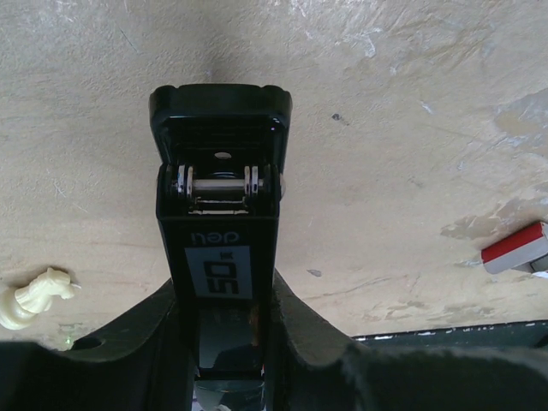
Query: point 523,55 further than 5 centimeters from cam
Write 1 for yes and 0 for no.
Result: 1
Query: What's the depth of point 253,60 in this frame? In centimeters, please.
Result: It's roughly 11.5 centimeters from the lens.
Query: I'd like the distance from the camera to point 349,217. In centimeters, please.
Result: Roughly 19.2 centimeters from the viewpoint.
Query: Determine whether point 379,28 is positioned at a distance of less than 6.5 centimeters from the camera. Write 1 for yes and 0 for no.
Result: 0
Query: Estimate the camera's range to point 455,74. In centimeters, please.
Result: The depth is 13.0 centimeters.
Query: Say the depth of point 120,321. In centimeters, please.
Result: Estimated at 8.4 centimeters.
